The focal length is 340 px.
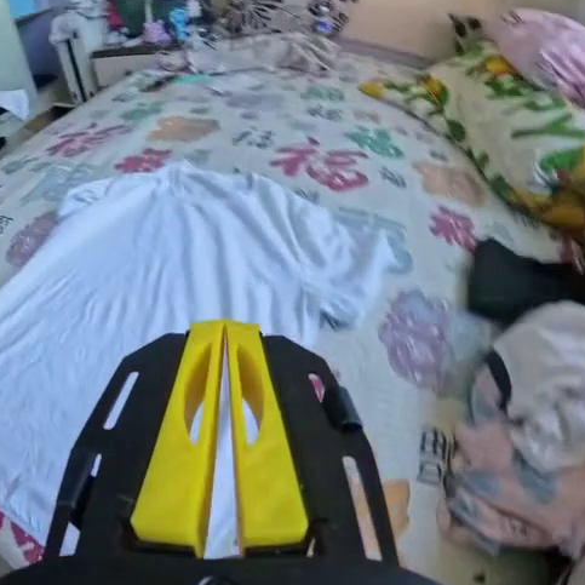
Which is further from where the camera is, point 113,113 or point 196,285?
point 113,113

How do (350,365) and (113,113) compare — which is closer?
(350,365)

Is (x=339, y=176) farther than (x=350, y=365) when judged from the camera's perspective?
Yes

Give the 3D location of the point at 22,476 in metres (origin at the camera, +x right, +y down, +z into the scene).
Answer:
(-0.313, 0.215, 0.279)

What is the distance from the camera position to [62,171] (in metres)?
0.69

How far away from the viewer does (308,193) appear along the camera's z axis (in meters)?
0.67

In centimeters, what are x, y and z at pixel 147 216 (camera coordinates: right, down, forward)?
(-26.1, -14.6, 58.3)

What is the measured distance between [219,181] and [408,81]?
1.00 metres

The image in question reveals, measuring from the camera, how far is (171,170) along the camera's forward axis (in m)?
0.68

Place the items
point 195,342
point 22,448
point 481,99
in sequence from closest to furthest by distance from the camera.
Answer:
point 195,342
point 22,448
point 481,99

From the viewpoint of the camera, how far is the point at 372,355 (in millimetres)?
450

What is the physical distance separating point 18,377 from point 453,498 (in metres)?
0.58

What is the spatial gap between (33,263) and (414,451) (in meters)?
0.66

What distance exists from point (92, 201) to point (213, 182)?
25.1cm

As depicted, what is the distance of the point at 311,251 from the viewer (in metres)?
0.55

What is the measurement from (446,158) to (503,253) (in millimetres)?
421

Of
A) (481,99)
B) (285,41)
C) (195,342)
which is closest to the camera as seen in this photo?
(195,342)

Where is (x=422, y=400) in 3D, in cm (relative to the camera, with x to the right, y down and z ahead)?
(17.2, 13.4, 41.9)

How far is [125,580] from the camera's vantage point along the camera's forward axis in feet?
0.12

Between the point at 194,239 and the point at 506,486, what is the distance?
55.5 centimetres

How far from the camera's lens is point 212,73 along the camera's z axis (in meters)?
1.22

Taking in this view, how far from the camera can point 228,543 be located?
11.13 inches

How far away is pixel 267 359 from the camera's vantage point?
0.325 feet
